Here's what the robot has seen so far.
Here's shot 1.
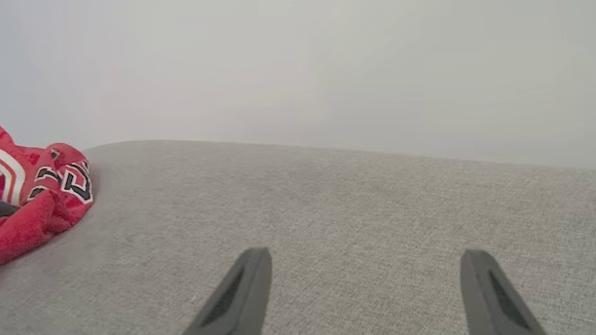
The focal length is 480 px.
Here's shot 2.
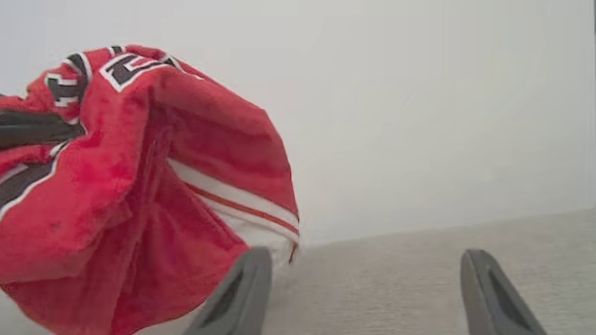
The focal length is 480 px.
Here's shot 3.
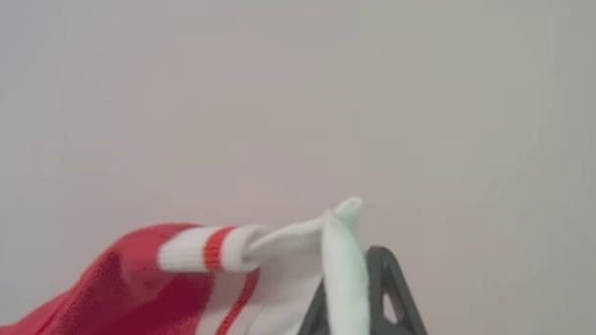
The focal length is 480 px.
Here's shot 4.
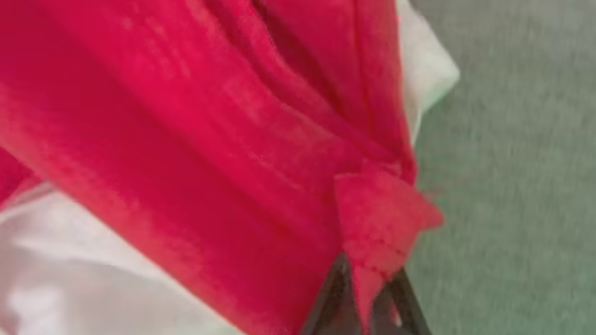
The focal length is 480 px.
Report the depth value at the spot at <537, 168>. ~110 millimetres
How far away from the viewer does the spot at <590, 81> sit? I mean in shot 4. ~104 millimetres
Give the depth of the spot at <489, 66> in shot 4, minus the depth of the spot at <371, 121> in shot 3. -191 millimetres
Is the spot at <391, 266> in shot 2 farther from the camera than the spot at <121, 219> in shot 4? yes
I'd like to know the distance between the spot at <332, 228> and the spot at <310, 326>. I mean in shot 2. ~282 millimetres
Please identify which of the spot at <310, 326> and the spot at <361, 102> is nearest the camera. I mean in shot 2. the spot at <310, 326>
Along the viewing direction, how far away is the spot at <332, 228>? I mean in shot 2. ~578 millimetres
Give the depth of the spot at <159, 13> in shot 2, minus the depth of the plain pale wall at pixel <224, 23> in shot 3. 201 millimetres
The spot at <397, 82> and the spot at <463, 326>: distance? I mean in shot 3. ~171 millimetres
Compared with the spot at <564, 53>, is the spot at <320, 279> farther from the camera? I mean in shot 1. no
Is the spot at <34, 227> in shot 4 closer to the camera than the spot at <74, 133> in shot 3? yes
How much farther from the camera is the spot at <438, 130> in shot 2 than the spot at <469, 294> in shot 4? 377 millimetres
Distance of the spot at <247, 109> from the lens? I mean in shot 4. ~112 millimetres
